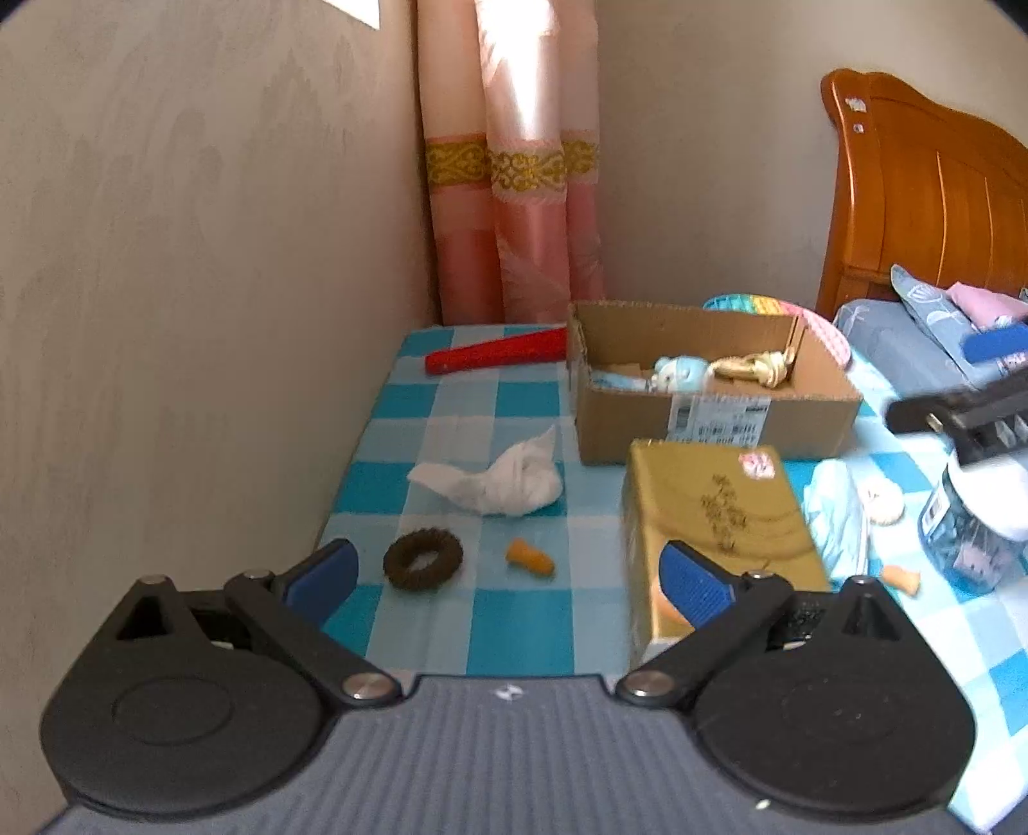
Prompt: need distance the cardboard box at (804, 419) to the dark scrunchie at (430, 540)
(A) 242.9 cm (B) 117.6 cm (C) 56.9 cm (D) 27.6 cm
Response: (D) 27.6 cm

Prompt: Width across the dark scrunchie, please.
(A) 4.6 cm (B) 2.2 cm
Response: (A) 4.6 cm

Prompt: Let me know the depth of the cardboard box at (804, 419).
(A) 56.7 cm (B) 30.3 cm
Response: (B) 30.3 cm

Prompt: Estimate the distance from the camera to the dark scrunchie.
(A) 27.7 cm (B) 19.2 cm
Response: (A) 27.7 cm

